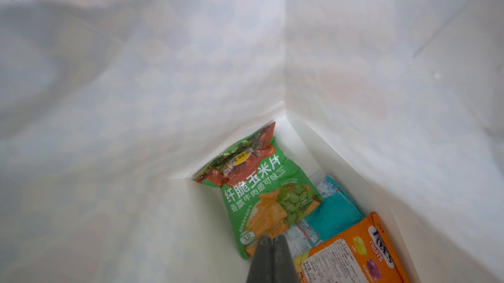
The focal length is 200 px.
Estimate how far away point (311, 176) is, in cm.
28.4
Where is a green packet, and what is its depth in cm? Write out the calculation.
Pixel: (270, 194)
Edges: (227, 210), (297, 165)
Size in pixels = sqrt((297 - 227)**2 + (210 - 165)**2) = 83 px
True size ~ 10.5 cm
Distance = focal length * true size / size in pixels = 200 * 10.5 / 83 = 25.3 cm
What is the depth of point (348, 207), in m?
0.253
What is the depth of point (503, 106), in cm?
7.4
